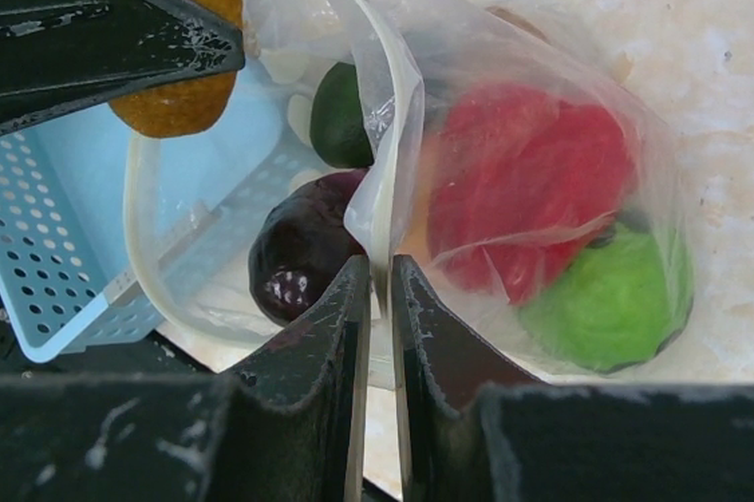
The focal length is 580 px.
By how much should the gripper move forward to bring its tips level with the bright green fruit @ (612, 301)?
Answer:
3.3 cm
Tell the distance of the fingers tips to the red pepper @ (525, 181).
Answer:
8.5 cm
Before grasping the bright green fruit @ (612, 301), should you move the gripper right?
Answer:
Yes
